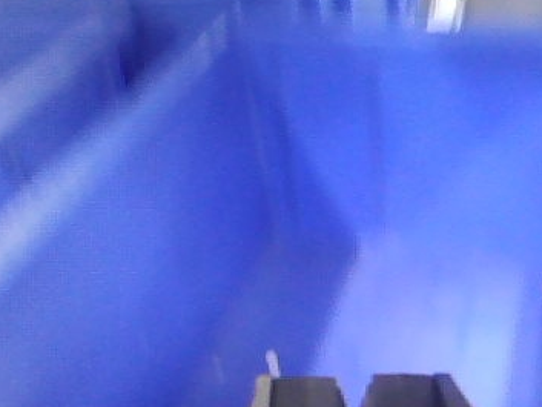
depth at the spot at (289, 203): 54 centimetres
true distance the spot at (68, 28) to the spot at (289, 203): 19 centimetres
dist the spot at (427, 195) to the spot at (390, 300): 7 centimetres
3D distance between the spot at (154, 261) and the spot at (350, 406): 15 centimetres
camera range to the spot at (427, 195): 49 centimetres
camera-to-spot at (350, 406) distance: 45 centimetres
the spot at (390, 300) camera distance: 49 centimetres
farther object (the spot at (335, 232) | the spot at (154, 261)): the spot at (335, 232)
